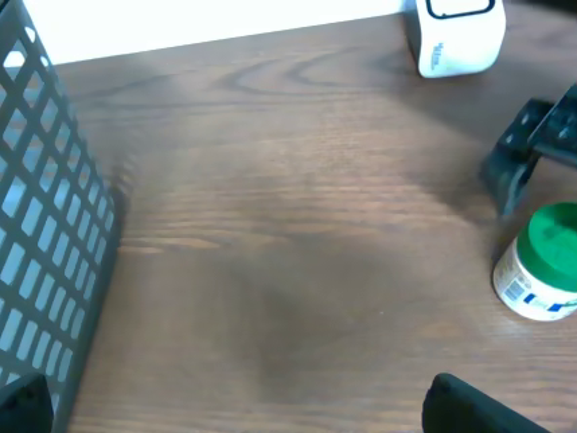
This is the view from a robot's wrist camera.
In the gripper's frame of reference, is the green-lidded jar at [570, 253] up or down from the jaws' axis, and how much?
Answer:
6.6 centimetres down
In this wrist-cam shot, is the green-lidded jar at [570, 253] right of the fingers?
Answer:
Yes
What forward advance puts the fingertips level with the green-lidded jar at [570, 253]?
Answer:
19.4 centimetres
